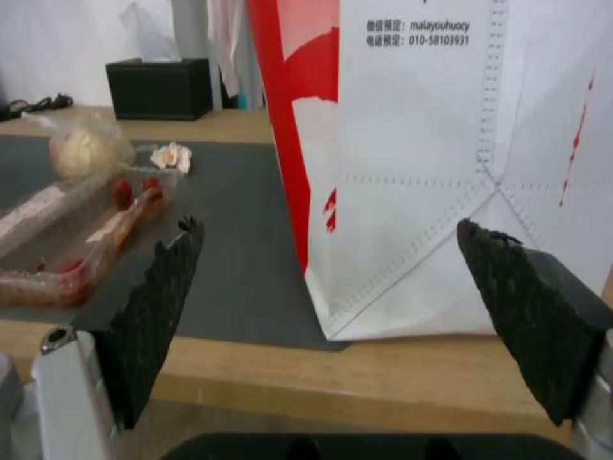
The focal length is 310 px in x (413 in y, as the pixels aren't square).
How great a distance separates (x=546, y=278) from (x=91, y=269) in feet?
1.024

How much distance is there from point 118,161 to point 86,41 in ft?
1.958

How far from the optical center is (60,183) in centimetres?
41.5

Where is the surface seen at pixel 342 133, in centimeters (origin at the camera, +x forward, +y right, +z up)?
(19.0, 2.2, 4.3)

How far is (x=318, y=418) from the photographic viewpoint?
215mm

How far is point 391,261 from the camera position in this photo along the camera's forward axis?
0.690 ft

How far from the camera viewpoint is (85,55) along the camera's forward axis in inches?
33.93

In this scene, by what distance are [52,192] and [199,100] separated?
43.1 cm

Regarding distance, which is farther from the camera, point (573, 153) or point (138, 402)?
point (573, 153)

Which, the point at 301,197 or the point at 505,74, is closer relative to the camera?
the point at 505,74

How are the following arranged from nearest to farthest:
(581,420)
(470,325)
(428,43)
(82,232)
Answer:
(581,420)
(428,43)
(470,325)
(82,232)

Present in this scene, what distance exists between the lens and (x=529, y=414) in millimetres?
197

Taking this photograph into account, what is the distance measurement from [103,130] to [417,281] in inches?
17.83

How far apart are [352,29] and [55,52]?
1.049 m

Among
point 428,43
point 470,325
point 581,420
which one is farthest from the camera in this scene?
point 470,325

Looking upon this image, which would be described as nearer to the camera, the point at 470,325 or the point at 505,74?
the point at 505,74

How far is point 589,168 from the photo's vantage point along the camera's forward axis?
18.9 centimetres

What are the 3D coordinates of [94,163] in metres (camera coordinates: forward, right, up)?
(0.434, -0.295, 0.069)

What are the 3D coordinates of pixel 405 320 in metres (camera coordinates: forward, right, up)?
(0.223, 0.071, -0.049)

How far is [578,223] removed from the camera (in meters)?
0.201

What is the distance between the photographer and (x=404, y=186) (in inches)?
7.66

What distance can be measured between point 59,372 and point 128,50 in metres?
0.971

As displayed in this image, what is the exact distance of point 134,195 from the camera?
40.5cm
